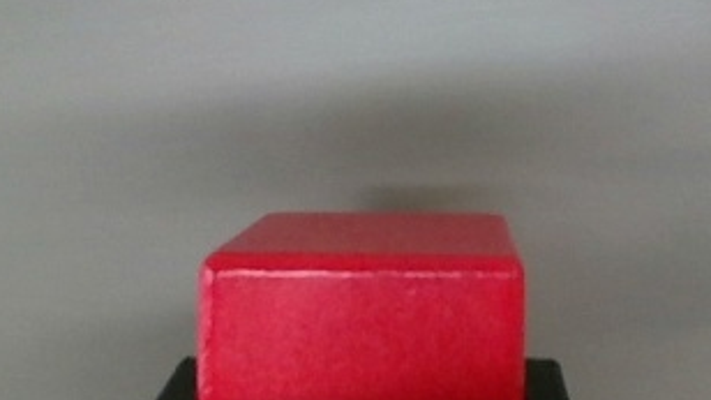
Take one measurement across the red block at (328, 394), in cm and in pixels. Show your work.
Real size ~ 4.8 cm
Edge pixels: (199, 394), (522, 394)
Apparent size = 522 - 199 = 323 px
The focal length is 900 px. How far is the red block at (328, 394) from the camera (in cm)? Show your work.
Depth = focal length * real size / apparent size = 900 * 4.8 / 323 = 13.4 cm
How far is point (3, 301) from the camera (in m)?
0.256
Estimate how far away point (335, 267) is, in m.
0.132
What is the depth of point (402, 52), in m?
0.255
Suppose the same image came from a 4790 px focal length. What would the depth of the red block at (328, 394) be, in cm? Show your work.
Depth = focal length * real size / apparent size = 4790 * 4.8 / 323 = 71.2 cm
